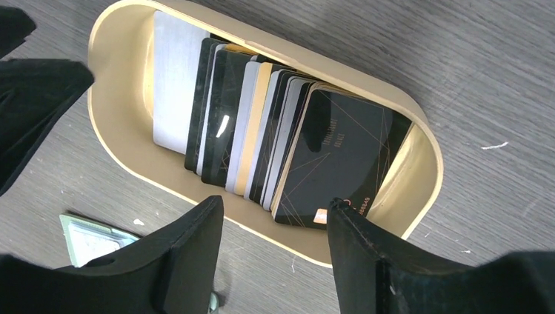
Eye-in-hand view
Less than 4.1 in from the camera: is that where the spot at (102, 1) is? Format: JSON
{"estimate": false}
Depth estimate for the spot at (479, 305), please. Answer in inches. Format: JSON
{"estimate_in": 1.6}
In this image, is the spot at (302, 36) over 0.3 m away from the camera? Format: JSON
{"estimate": false}
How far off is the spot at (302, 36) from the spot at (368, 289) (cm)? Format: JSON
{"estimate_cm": 13.6}
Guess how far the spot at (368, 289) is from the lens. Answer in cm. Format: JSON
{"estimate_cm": 8.1}
